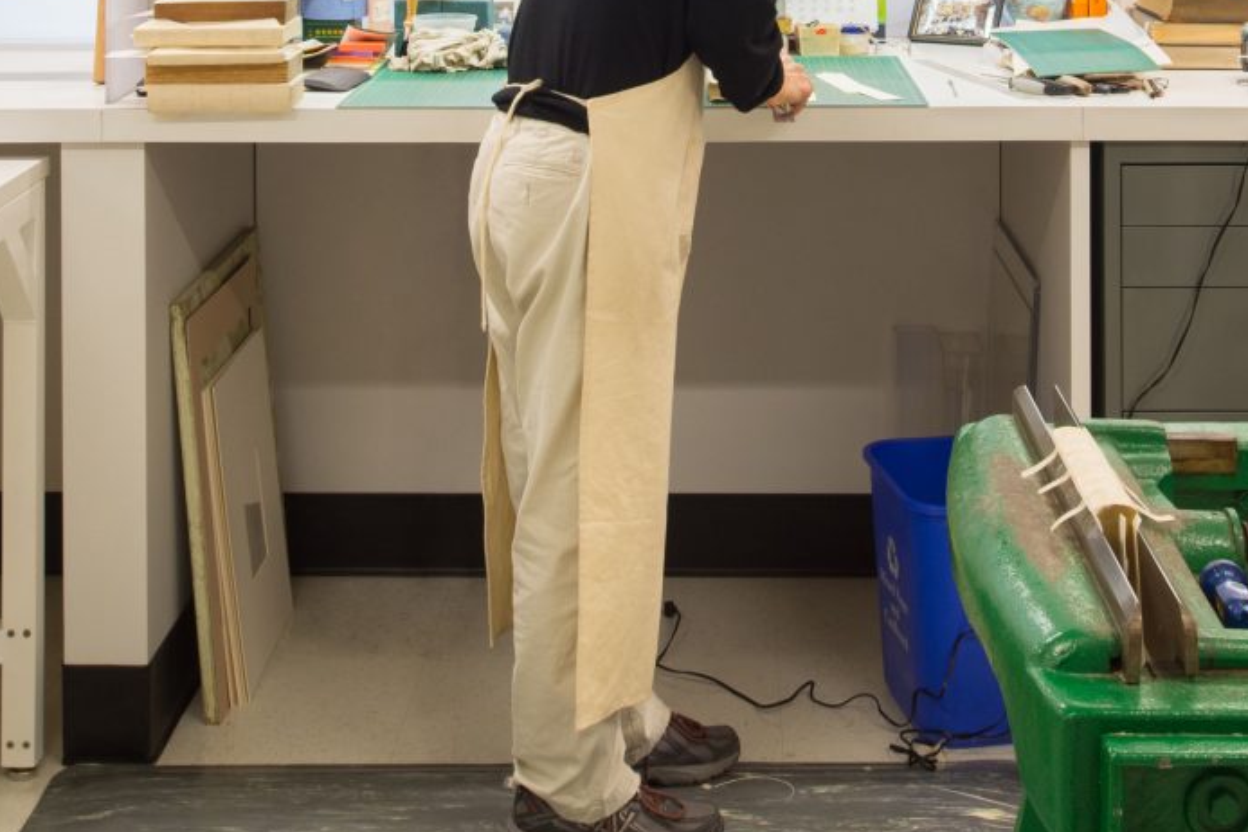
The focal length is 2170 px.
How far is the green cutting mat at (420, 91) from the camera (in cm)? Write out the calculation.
Endpoints: (353, 89), (497, 90)
Actual size: about 21.6 cm
Size in the image = sqrt((497 - 353)^2 + (90 - 89)^2) = 144 px
Distance from the camera = focal length * actual size / size in the image = 2170 * 21.6 / 144 = 325.5 cm
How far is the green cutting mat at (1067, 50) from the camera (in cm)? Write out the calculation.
Endpoints: (992, 35), (1162, 63)
Actual size: about 26.7 cm
Size in the image = sqrt((1162 - 992)^2 + (63 - 35)^2) = 172 px
Distance from the camera = focal length * actual size / size in the image = 2170 * 26.7 / 172 = 336.9 cm
